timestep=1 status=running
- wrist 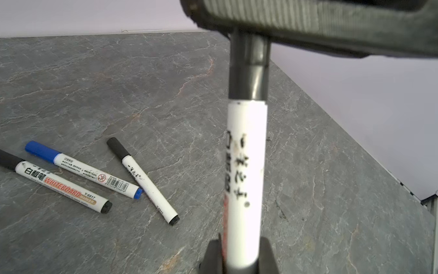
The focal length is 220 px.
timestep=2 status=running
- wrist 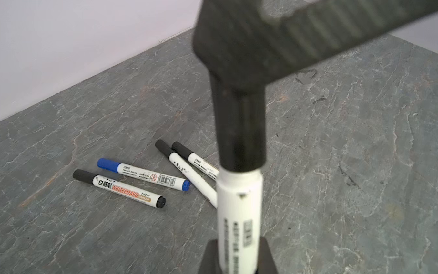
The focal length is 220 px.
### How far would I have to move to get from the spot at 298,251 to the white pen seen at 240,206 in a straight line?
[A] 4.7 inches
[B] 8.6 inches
B

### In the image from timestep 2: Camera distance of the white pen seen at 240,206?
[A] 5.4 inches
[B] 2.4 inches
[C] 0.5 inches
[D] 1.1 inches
B

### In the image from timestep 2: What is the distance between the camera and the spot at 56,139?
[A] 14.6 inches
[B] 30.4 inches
A

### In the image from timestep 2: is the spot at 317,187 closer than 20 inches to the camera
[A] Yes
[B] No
A

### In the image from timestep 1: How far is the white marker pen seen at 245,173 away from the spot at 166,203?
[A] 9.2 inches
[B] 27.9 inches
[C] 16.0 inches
A

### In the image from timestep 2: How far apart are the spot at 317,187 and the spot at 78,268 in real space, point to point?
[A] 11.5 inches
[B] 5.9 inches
A

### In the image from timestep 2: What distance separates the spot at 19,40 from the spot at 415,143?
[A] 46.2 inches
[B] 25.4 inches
B

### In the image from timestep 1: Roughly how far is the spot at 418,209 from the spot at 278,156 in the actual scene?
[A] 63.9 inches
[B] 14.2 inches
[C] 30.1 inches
B

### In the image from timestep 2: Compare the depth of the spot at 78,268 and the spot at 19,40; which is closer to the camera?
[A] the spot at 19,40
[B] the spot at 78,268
B

